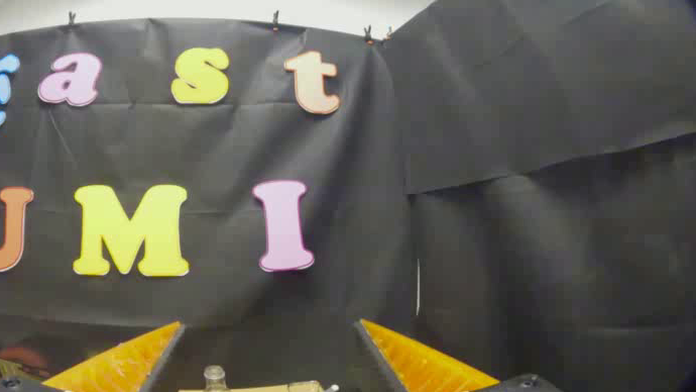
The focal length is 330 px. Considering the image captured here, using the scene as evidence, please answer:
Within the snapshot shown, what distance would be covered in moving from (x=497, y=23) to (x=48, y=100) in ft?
4.986

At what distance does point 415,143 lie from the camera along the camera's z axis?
117.6 cm

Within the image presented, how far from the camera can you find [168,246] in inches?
34.13

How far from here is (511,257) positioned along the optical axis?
806 millimetres

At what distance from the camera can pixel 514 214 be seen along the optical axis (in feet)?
2.668

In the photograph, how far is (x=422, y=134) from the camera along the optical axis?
1140 millimetres

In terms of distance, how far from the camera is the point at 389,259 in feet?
3.671

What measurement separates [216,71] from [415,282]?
1.141m

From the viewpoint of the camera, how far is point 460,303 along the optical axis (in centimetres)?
93.4

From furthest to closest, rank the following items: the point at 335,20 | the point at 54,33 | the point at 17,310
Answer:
1. the point at 335,20
2. the point at 54,33
3. the point at 17,310

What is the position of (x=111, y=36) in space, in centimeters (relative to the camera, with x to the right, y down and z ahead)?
(-84.0, -71.2, 83.3)

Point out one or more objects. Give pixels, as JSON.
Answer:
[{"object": "oven", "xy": [18, 364]}]

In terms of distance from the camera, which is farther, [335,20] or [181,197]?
[335,20]

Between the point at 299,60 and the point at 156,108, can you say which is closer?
the point at 156,108

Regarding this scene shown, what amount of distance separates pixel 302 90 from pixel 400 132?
0.424 m

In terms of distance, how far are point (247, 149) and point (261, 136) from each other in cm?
7.1

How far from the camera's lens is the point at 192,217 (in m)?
0.921

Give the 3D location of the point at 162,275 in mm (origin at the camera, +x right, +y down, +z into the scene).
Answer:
(-553, 280, 837)
